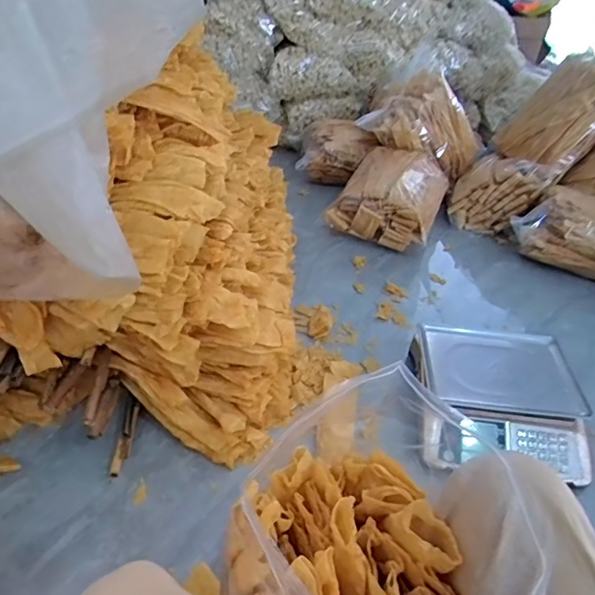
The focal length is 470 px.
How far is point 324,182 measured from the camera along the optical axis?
1.827 metres

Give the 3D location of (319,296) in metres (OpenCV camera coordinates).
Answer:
(0.063, -0.003, 1.370)

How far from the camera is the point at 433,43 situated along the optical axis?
196.6 centimetres

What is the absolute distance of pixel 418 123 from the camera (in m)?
1.642

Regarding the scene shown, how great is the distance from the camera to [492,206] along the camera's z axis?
1.551 meters

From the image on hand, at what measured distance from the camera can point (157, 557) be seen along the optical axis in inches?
30.54

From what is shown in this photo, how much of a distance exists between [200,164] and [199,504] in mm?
637

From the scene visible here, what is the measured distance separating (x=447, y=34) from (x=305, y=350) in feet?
5.411

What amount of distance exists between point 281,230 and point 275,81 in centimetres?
105.4

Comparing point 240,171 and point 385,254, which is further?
point 385,254

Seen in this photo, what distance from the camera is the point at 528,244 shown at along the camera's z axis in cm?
145.1

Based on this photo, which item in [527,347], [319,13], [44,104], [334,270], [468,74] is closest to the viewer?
[44,104]

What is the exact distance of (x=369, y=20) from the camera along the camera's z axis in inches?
75.58

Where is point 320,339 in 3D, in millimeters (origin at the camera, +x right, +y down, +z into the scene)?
(56, 104, 1179)

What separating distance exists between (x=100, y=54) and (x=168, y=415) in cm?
61.6

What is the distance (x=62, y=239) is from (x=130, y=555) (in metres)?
0.522

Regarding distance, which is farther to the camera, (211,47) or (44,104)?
(211,47)

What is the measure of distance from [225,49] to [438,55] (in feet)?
2.876

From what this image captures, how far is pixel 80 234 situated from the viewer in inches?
22.51

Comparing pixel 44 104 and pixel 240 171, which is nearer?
pixel 44 104

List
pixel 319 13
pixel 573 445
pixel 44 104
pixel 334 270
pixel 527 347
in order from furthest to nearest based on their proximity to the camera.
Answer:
1. pixel 319 13
2. pixel 334 270
3. pixel 527 347
4. pixel 573 445
5. pixel 44 104

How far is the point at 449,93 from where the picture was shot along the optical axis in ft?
5.543

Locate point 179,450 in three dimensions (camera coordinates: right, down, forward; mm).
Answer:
(-234, 302, 933)
